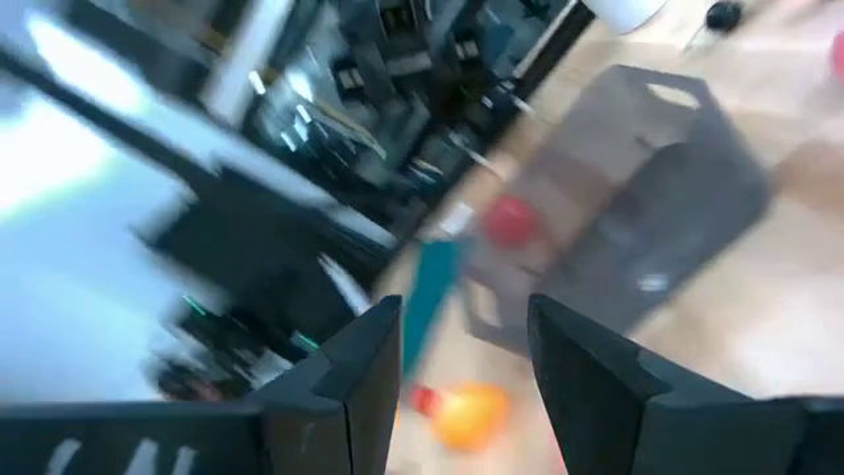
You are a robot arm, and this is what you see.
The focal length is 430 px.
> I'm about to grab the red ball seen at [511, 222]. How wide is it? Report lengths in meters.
0.049 m.
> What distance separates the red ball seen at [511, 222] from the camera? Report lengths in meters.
0.391 m.
